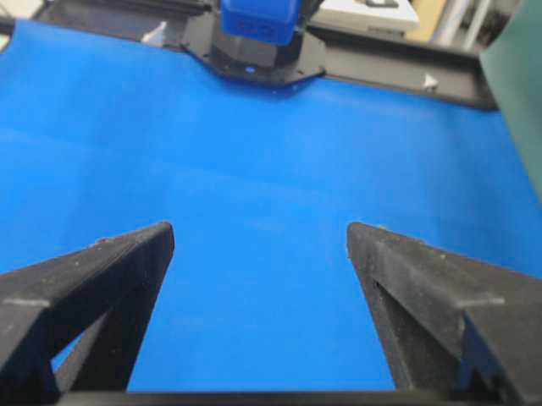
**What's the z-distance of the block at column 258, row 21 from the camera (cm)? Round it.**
30 cm

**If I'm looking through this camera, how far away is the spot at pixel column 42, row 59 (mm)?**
657 mm

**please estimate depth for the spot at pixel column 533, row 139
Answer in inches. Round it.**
27 in

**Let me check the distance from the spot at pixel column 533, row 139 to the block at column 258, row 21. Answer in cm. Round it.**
51 cm

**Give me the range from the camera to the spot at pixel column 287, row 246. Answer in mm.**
521 mm

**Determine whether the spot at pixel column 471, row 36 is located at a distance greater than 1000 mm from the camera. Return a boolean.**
True

